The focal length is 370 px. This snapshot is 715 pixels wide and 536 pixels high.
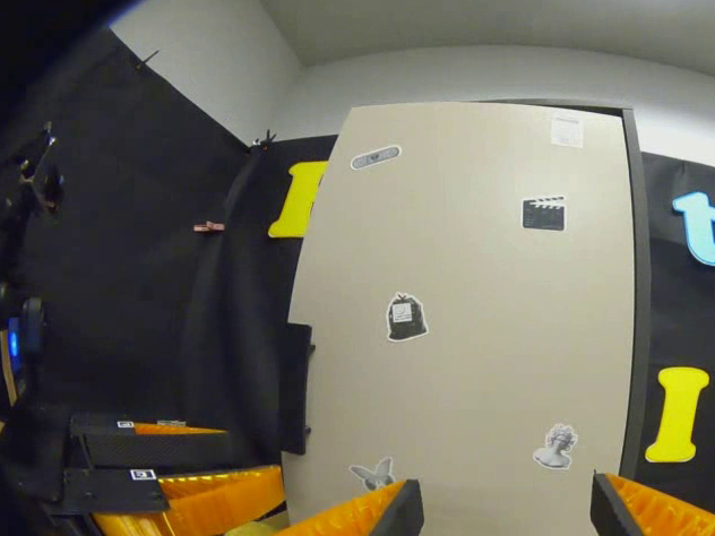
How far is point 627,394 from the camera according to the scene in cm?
22.4

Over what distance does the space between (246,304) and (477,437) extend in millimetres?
815

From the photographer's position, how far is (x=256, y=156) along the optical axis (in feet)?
3.92

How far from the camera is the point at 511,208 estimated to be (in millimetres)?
314

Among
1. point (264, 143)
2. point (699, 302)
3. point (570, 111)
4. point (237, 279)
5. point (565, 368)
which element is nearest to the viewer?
point (565, 368)

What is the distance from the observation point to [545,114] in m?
0.34

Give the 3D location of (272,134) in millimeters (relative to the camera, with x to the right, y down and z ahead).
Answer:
(-381, -589, 1330)

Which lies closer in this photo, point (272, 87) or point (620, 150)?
point (620, 150)

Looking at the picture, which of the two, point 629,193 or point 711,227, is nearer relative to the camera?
point 629,193

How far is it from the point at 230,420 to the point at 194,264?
19.43 inches

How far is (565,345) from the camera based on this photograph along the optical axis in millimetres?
257

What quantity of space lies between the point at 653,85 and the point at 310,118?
140.0cm

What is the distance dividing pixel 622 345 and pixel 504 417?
0.13 meters

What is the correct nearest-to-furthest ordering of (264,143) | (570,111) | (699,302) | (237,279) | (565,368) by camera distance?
1. (565,368)
2. (570,111)
3. (699,302)
4. (237,279)
5. (264,143)

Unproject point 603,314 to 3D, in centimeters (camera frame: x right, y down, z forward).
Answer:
(20.8, 4.2, 25.4)

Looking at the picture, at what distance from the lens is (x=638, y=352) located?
23.2 cm

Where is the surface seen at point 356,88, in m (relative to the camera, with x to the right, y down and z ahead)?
(-0.076, -0.806, 1.306)

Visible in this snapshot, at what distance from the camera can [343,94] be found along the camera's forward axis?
4.301ft

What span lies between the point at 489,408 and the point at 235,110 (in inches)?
55.17

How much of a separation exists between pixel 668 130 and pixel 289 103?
148.2 centimetres

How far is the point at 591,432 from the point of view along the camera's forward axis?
224 millimetres

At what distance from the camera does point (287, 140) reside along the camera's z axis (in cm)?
121.1

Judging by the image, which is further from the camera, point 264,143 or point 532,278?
point 264,143
